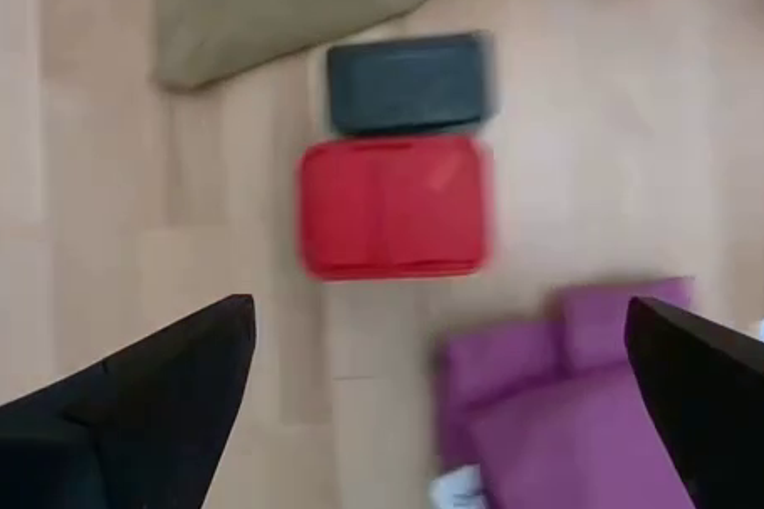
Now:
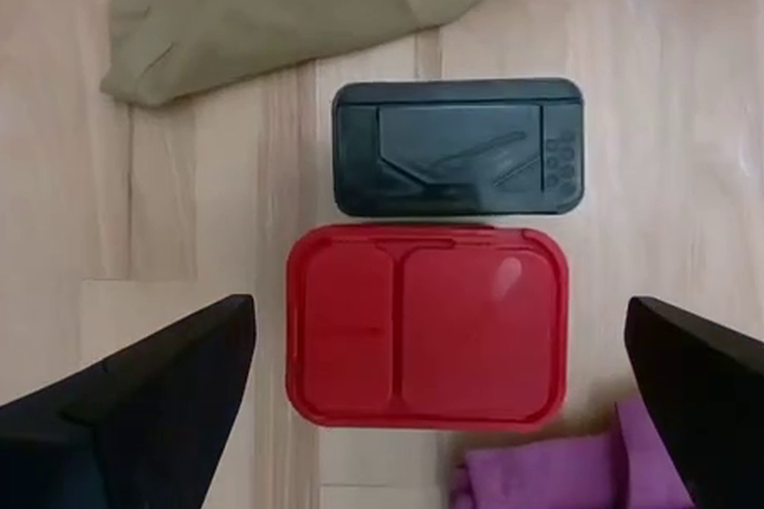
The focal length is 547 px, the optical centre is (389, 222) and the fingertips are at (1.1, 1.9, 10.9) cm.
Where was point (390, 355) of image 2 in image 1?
[371, 224]
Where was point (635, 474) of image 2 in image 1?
[576, 343]
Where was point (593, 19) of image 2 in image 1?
[527, 1]
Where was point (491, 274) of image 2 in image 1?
[434, 164]
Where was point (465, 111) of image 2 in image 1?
[412, 58]
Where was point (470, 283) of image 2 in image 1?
[422, 171]
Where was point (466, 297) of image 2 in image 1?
[419, 181]
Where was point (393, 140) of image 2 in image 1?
[364, 81]
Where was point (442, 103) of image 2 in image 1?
[396, 54]
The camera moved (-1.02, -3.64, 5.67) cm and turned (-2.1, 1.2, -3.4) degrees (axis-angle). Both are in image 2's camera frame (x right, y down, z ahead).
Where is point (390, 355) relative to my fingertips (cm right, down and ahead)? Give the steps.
Same point in image 1: (371, 224)
Lens distortion: small
With the camera's turn undone = (371, 224) rotated by (2.1, -1.2, 3.4) degrees = (360, 203)
Parallax in y = 203 - 355 = -152 px
Pixels from centre = 203 - 222 = -19 px
Depth = (focal length * move down - pixels from centre * move ahead) / parallax = (547 * (-3.64) - (-19) * 5.67) / (-152) = (-1991.08 - (-107.73)) / (-152) = -1883.35 / (-152) = 12.4 cm
Right of the camera = (x - centre x) * depth / focal length = (390 - 389) * 12.4 / 547 = 0.0 cm
Down from the camera = (y - centre y) * depth / focal length = (355 - 222) * 12.4 / 547 = 3.0 cm
Offset = (right, down, depth) - fingertips = (0.0, 3.0, 12.4) - (1.1, 1.9, 10.9) = (-1.1, 1.1, 1.5) cm
Between the fingers? maybe
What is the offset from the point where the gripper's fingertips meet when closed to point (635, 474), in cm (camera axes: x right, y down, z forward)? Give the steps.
Same point in image 1: (576, 343)
Lens distortion: small
With the camera's turn undone = (576, 343) rotated by (2.1, -1.2, 3.4) degrees = (555, 332)
Parallax in y = 332 - 474 = -142 px
Pixels from centre = 332 - 222 = 110 px
Depth = (focal length * move down - pixels from centre * move ahead) / parallax = (547 * (-3.64) - 110 * 5.67) / (-142) = (-1991.08 - 623.7) / (-142) = -2614.78 / (-142) = 18.4 cm
Right of the camera ≈ 8.4 cm
Down from the camera ≈ 8.6 cm
Offset = (right, down, depth) - fingertips = (8.4, 8.6, 18.4) - (1.1, 1.9, 10.9) = (7.3, 6.7, 7.5) cm
Between the fingers? no
